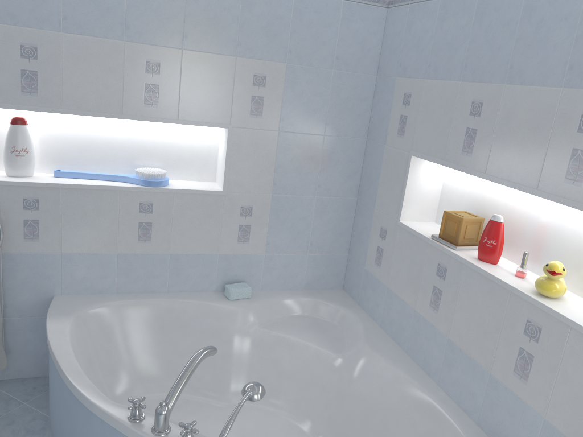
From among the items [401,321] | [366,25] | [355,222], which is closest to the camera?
[401,321]

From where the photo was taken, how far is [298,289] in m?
2.88

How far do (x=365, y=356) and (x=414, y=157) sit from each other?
94cm

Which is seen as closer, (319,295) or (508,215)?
(508,215)

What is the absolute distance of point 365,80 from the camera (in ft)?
8.67

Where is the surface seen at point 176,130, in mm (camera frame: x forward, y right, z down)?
(2602, -591, -456)

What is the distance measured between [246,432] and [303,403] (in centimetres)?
30

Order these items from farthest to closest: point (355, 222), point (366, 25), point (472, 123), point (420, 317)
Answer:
point (355, 222) → point (366, 25) → point (420, 317) → point (472, 123)

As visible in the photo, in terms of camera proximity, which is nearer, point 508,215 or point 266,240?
point 508,215

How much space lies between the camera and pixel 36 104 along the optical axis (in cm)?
220

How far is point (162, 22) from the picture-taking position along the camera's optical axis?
2.26 meters

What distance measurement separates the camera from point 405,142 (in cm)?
238

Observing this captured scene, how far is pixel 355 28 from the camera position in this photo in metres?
2.55

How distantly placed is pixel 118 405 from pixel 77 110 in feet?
4.24

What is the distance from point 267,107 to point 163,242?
0.86m

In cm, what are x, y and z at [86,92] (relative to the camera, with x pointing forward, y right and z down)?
(225, -91, -56)

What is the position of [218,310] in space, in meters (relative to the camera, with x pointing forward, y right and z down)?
(2.58, -0.37, 0.47)

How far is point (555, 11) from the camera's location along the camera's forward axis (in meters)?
1.59

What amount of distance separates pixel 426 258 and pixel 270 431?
1.07 m

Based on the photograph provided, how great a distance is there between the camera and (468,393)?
6.29 ft

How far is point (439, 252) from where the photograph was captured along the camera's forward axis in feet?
6.91

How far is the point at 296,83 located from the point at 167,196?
0.86 meters

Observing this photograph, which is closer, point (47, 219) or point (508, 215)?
point (508, 215)
